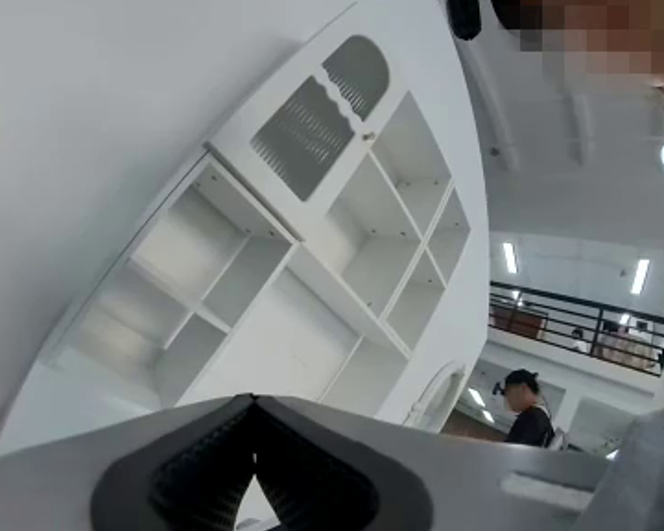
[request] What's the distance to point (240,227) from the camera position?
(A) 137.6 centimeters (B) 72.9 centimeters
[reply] B
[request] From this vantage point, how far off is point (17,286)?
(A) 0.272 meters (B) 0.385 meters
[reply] B
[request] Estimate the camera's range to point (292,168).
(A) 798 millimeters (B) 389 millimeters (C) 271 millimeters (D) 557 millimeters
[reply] D
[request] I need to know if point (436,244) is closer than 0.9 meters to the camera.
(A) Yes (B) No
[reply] B
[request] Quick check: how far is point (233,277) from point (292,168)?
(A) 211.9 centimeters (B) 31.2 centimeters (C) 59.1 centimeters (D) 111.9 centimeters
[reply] B
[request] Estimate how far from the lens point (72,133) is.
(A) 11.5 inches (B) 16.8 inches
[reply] B
